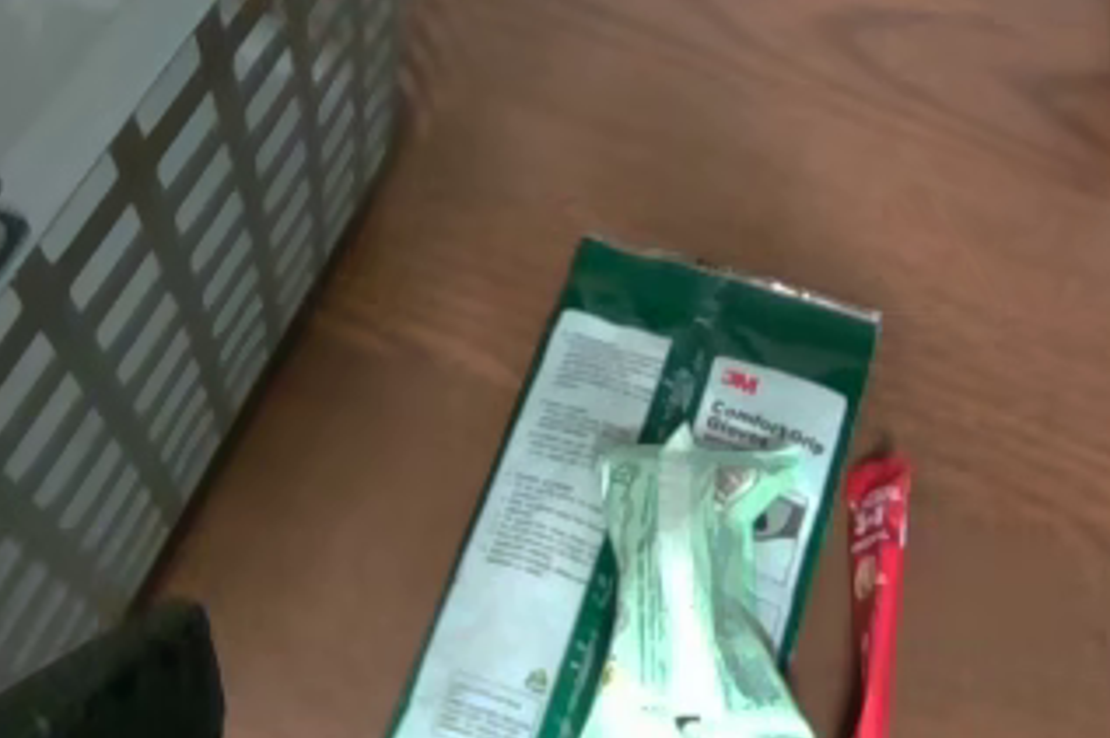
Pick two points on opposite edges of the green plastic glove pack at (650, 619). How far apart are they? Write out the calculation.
Physical size ≈ 12.7 cm
Opposite edges: (463, 544), (775, 669)
Size in the image = √((775 − 463)² + (669 − 544)²) = 336 px
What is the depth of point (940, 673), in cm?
45.1
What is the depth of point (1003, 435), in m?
0.507
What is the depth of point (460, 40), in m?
0.582
